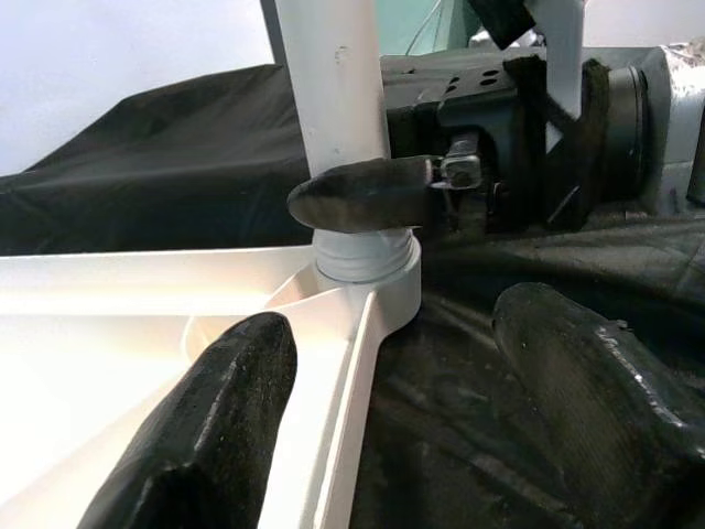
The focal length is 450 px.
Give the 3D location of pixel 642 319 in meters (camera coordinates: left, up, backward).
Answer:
(-0.140, -0.028, -0.223)

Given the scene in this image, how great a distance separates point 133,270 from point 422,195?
19.2 centimetres

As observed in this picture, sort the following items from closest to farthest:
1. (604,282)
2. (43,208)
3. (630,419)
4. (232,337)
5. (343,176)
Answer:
(630,419), (232,337), (343,176), (604,282), (43,208)

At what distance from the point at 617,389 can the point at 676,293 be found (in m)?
0.208

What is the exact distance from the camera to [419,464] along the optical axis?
0.184 m

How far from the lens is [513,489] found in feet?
0.559

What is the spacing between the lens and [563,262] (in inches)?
10.09

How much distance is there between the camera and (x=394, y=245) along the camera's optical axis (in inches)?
8.67

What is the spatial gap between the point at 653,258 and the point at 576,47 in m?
0.157

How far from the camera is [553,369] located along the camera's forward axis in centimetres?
7.8

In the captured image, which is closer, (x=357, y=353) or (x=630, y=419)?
(x=630, y=419)

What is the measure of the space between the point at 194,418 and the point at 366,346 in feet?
0.448

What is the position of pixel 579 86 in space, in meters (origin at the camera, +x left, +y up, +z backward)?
(-0.070, 0.057, -0.144)

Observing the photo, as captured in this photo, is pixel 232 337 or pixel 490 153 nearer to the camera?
pixel 232 337

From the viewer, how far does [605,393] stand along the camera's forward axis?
2.55 inches

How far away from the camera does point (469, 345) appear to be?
23.2cm

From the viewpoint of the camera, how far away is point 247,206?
323mm

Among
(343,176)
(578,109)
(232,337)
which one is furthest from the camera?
(343,176)

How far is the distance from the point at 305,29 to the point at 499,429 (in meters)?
0.182

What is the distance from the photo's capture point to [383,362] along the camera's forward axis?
9.05 inches

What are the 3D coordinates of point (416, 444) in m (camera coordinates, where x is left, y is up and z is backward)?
(-0.024, -0.078, -0.192)

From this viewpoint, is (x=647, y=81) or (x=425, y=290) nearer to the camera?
(x=647, y=81)

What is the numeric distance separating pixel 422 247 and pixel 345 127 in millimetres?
118
